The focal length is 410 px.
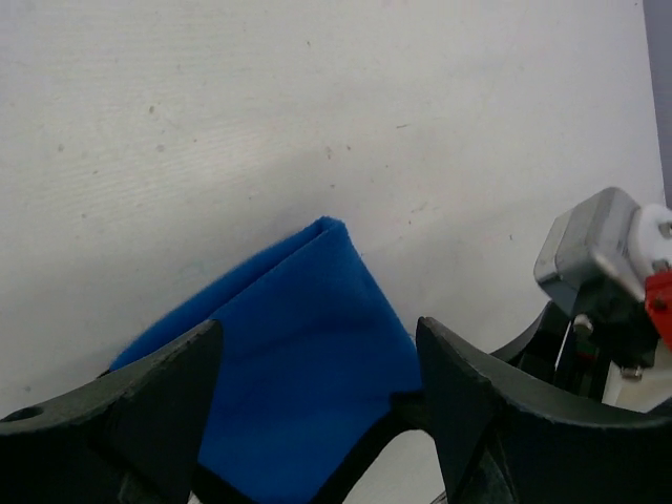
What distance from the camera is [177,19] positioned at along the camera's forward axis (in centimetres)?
20.3

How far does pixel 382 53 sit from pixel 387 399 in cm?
22.5

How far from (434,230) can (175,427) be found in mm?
233

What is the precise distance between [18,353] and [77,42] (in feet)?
0.457

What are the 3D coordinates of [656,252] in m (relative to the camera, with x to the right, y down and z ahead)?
(0.091, -0.001, 0.117)

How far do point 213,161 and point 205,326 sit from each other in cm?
11.2

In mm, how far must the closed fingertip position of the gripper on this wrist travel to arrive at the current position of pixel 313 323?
79

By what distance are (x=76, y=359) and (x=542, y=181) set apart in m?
0.372

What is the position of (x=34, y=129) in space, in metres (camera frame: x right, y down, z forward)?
(-0.133, -0.054, 0.175)

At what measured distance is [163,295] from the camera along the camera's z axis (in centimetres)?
20.4

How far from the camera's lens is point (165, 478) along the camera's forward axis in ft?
0.318

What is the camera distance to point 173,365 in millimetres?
103

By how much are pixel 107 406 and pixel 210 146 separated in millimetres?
165

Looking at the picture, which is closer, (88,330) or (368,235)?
(88,330)

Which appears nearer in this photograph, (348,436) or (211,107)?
(211,107)

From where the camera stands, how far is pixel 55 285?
0.591ft

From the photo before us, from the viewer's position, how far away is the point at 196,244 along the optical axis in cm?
21.2

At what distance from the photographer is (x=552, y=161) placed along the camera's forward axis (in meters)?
0.375

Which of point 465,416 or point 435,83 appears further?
point 435,83

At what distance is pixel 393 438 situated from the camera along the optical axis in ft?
0.923

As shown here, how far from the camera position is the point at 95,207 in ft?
0.614

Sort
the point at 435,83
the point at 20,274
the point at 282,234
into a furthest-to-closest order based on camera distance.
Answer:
the point at 435,83 → the point at 282,234 → the point at 20,274

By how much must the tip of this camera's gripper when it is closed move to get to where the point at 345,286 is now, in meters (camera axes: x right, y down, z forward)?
(0.010, -0.008, 0.077)

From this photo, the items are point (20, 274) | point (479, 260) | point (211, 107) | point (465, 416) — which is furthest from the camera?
point (479, 260)

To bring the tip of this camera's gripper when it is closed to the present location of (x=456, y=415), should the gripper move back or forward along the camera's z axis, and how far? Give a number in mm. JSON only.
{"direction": "back", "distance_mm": 47}

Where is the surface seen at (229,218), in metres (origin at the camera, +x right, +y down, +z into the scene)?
(-0.061, -0.020, 0.220)

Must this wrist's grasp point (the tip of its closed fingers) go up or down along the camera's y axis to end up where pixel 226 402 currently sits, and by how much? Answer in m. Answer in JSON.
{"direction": "down", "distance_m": 0.050}
